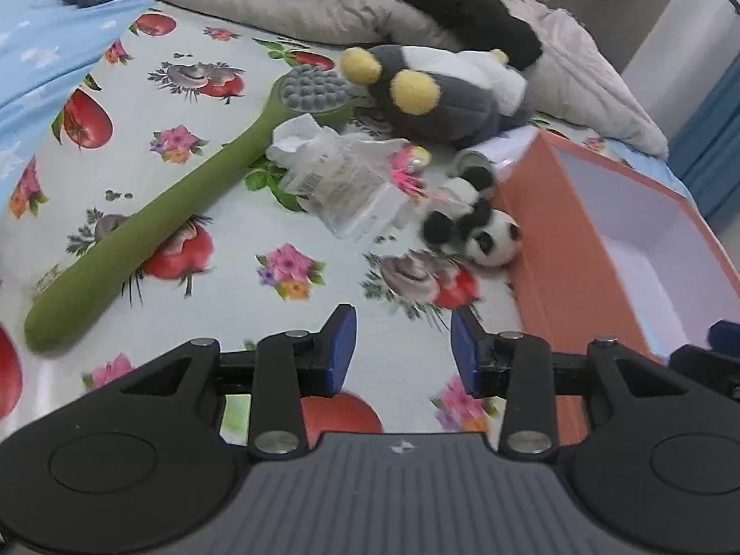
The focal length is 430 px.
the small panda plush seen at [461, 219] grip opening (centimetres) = 9.6
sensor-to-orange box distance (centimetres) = 35.5
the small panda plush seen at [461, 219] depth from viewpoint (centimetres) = 43.4
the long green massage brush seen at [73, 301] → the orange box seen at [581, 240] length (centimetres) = 39.9
